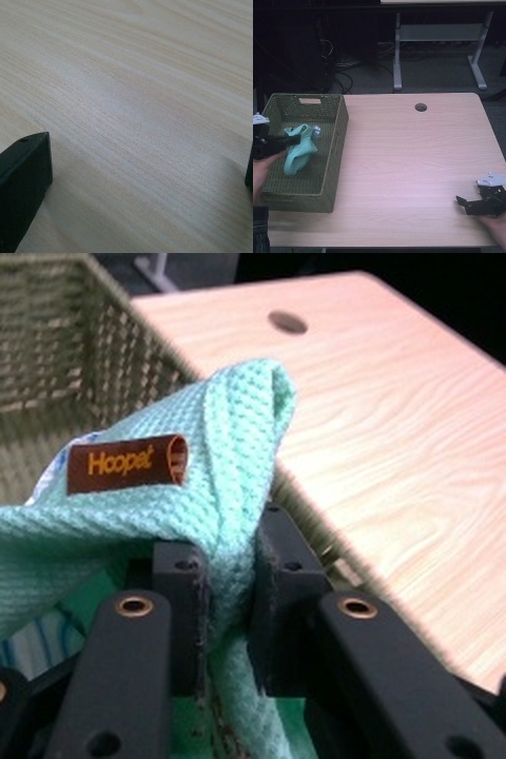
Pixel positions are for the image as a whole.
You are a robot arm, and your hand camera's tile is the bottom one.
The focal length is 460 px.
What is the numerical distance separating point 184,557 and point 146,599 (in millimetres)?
13

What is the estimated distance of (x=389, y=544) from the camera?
0.37 m

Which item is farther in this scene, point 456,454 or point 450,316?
point 450,316

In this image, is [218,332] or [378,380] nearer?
[218,332]

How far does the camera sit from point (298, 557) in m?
0.09

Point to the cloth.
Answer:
(77,538)

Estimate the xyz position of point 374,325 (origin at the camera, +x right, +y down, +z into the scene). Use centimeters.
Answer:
(15.1, -23.1, 61.7)

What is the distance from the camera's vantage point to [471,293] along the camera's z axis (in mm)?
1061

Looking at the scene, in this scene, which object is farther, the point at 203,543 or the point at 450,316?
the point at 450,316

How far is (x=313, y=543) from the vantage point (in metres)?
0.20

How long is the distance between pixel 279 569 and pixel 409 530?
1.102 feet

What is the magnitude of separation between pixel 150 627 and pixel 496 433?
0.56m

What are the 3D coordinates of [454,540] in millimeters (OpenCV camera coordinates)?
(161, 28, 403)

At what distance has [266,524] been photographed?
99 mm

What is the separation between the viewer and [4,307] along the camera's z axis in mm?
262

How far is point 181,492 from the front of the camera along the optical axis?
0.312ft

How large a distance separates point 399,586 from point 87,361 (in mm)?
281

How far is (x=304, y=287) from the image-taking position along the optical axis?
2.066 feet
